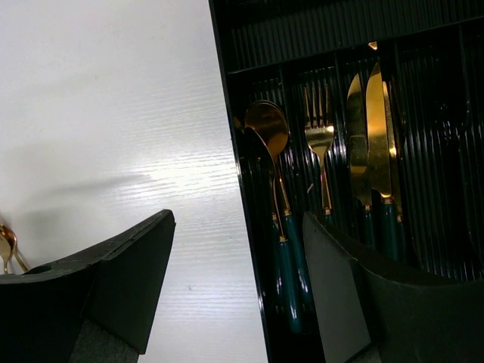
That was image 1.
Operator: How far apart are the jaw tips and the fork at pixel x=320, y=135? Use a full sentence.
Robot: The gap between the jaw tips and the fork at pixel x=320, y=135 is about 5.5 inches.
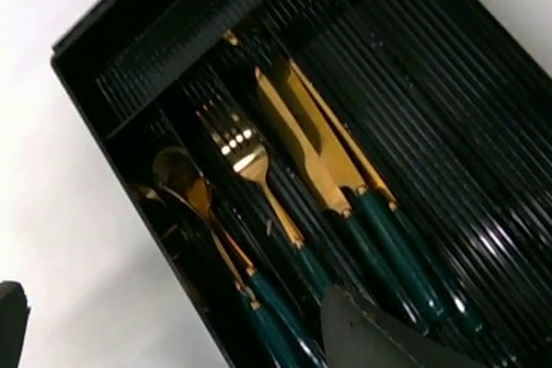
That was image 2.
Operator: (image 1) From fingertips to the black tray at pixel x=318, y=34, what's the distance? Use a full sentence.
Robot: Distance from the claw tips to the black tray at pixel x=318, y=34 is estimated at 7.4 inches.
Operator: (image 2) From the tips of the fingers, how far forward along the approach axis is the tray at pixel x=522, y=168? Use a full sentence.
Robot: The along-axis distance from the fingertips to the tray at pixel x=522, y=168 works out to 5.6 inches.
